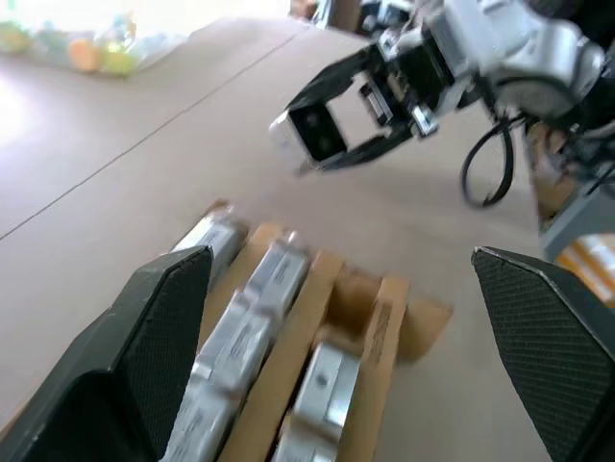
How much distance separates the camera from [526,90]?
0.281 metres

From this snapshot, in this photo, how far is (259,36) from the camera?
22.48 inches

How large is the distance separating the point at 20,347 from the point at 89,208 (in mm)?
109

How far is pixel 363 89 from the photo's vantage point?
26.6cm

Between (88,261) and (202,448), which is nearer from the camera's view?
(202,448)

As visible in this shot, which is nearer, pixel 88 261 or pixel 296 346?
pixel 296 346

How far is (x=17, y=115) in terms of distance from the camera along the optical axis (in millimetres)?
324

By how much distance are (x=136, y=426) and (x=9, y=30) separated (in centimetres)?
48.0

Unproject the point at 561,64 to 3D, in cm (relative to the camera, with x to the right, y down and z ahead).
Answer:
(17.8, -12.0, 26.1)

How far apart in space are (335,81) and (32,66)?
346mm

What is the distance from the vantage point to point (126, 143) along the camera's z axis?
1.072 ft

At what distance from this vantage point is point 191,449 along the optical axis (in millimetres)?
139

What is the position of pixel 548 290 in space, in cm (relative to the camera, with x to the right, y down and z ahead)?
(4.6, 1.1, 7.2)

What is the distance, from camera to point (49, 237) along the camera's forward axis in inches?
9.52

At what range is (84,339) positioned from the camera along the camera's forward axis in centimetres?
6.1

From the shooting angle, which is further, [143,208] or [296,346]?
[143,208]

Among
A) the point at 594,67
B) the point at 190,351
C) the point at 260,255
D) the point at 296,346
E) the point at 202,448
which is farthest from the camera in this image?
the point at 594,67

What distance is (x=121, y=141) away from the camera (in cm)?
32.6

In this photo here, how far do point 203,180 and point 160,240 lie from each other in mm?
76

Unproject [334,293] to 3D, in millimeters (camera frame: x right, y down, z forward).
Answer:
(17, 37, 234)

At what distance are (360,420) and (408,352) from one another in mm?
76

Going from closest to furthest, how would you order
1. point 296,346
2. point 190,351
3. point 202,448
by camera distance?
point 190,351 < point 202,448 < point 296,346
